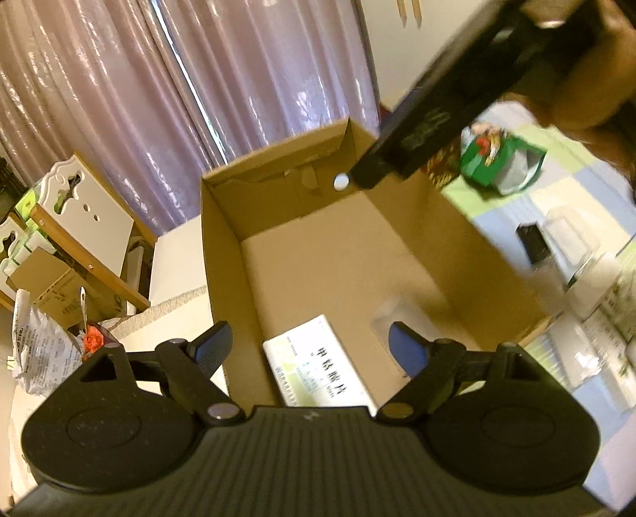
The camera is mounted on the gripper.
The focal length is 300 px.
Along the viewing direction, how far away is the white box at pixel x=319, y=367, in cm? Digits only.
=> 26
What's the camera's distance to the surface at x=323, y=348, in cm? Digits only.
=> 27
Is the surface at x=284, y=296 nearer than 30 cm to the camera or not?
=> No.
How far is it from the white box at pixel x=319, y=367 over to the cardboard box at pixel x=457, y=222, in cm? Digits only.
=> 18
What is the depth value of the cardboard box at pixel x=457, y=222, in cm? Digits only.
=> 22
How far away does the surface at x=284, y=125 sit from the point where this was shot, in cm? Digits only.
=> 133
What distance is the surface at x=83, y=90 from the camera at, in cm? Digits only.
=> 84
